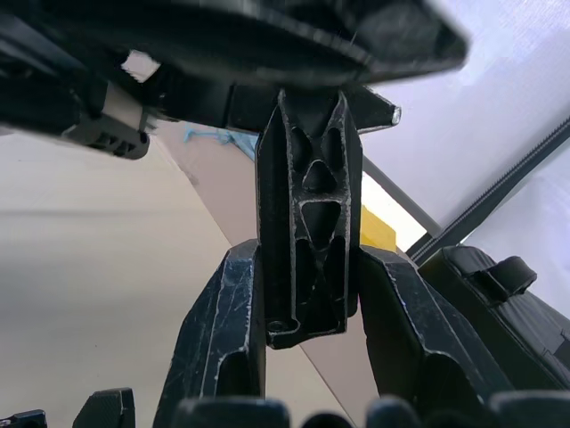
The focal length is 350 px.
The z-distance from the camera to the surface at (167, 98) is 10.9 centimeters.
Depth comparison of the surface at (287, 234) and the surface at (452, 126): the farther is the surface at (452, 126).
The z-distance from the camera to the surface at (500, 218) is 60.5 centimeters.
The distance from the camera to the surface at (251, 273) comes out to 7.5 centimeters.
